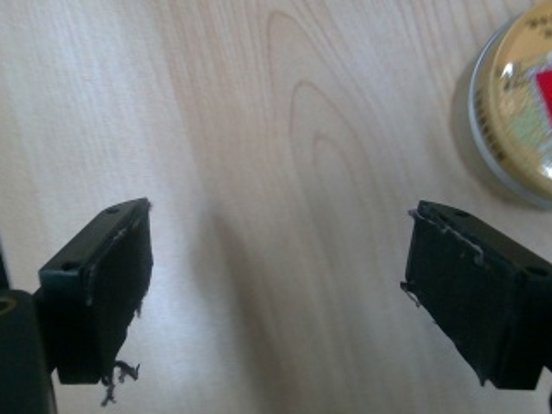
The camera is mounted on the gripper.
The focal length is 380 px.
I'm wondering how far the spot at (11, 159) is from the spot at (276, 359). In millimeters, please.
~123 millimeters
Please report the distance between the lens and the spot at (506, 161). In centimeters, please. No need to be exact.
~12 centimeters
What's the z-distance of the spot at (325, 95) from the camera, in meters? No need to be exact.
~0.14 meters
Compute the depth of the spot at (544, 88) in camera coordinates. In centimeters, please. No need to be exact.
~12 centimeters
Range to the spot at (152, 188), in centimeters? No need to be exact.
~14 centimeters
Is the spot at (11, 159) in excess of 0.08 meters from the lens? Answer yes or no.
Yes
